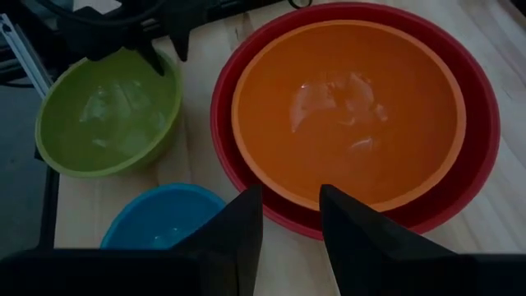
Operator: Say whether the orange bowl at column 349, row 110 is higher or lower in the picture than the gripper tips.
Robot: Higher.
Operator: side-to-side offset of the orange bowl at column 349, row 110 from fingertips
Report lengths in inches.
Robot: 3.6in to the right.
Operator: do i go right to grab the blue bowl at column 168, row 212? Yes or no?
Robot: No.
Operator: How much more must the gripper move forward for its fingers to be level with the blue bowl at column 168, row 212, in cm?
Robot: About 16.3cm.
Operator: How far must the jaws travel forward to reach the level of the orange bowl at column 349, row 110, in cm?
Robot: About 22.2cm.
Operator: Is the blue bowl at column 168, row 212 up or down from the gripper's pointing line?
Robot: Down.
